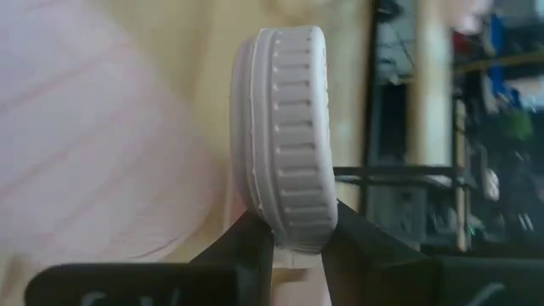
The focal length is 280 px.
[request] Which is closer to the camera if you compare the spot at (174,85) and the spot at (30,25)?
[reply] the spot at (30,25)
[request] Compute the depth of the spot at (172,205) in camera coordinates.
[reply] ~8.9in
[request] What is the true 3D distance from the spot at (192,121) to the spot at (133,23)?
[reply] ~3.4in
[request] Tell me how much more distant the spot at (192,121) is than the spot at (133,23).
[reply] ~1.6in
[request] Camera-to-spot at (122,206) range?
[reply] ~7.7in
[request] How far is the spot at (172,205) from the spot at (174,85)?
[reply] ~3.9in
[request] Where along the depth axis is the spot at (518,161), counting from the camera?
[reply] ~87.3in
